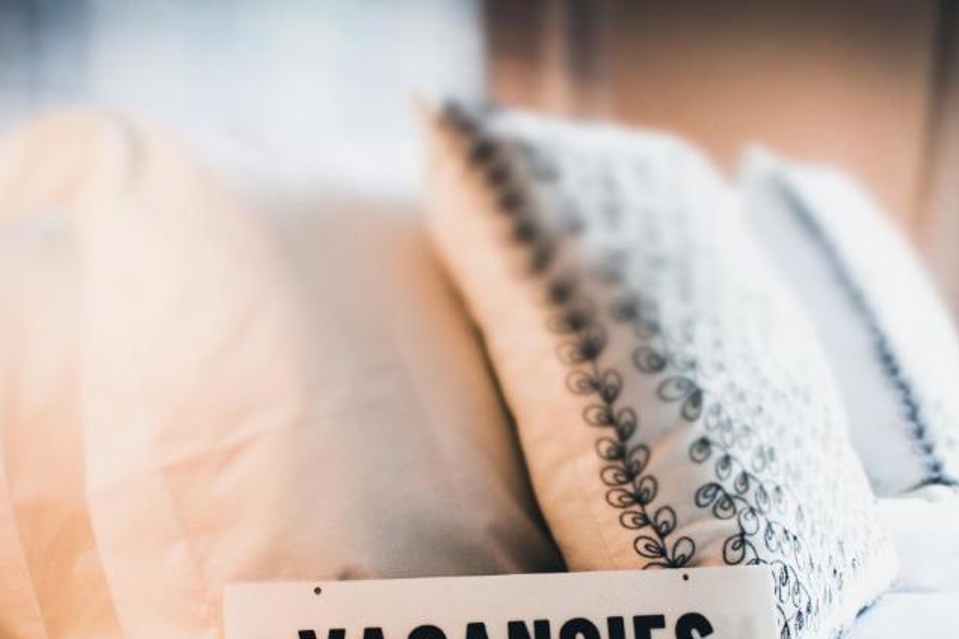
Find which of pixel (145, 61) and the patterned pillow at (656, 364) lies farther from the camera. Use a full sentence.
Between pixel (145, 61) and the patterned pillow at (656, 364), the more distant from the lens is pixel (145, 61).
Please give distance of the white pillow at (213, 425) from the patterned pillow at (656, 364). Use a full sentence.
distance from the white pillow at (213, 425) to the patterned pillow at (656, 364) is roughly 27.4 centimetres
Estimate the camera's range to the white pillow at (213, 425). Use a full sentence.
The distance between the lens and the white pillow at (213, 425) is 79.8 centimetres.
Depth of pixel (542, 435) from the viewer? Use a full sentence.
Looking through the camera, pixel (542, 435) is about 83.9 centimetres away.
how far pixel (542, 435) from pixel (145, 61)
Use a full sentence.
The 3D distance between pixel (542, 435) and pixel (145, 61) comes to 59.4 centimetres.
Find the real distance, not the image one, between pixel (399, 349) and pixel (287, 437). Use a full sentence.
The straight-line distance between pixel (399, 349) and pixel (287, 437) is 10.4 centimetres.
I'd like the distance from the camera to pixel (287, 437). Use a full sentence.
The z-distance from the camera to pixel (287, 437) is 78.7 centimetres.
